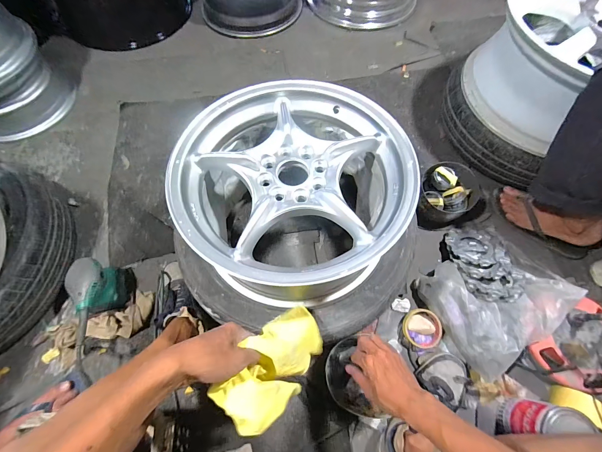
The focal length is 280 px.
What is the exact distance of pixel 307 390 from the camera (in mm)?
623

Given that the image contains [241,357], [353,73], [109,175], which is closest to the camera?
[241,357]

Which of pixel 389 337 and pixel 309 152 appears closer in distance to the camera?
pixel 309 152

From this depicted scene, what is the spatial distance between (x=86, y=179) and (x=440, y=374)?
1097 millimetres

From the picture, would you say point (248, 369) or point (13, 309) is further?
point (13, 309)

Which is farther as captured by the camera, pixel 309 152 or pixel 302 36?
pixel 302 36

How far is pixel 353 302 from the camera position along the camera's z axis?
548mm

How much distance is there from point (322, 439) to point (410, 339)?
286 millimetres

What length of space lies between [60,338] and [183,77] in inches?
35.18

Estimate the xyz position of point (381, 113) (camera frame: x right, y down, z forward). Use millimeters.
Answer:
(148, -208, 522)

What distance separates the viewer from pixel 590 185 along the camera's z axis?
57.0cm

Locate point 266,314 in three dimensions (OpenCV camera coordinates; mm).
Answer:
(-66, 169, 540)

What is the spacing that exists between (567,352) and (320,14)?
141.8 centimetres

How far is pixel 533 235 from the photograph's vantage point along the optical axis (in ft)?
2.48

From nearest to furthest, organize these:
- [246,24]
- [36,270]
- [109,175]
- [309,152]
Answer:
[309,152], [36,270], [109,175], [246,24]

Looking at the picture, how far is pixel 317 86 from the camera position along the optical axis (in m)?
0.56

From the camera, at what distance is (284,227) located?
0.78m

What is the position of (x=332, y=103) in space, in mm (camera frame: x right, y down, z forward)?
(62, -247, 571)

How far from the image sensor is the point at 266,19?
1159 mm

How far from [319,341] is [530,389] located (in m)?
0.54

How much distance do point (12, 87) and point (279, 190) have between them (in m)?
1.02

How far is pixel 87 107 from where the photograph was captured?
0.97 meters

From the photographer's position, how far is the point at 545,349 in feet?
1.96
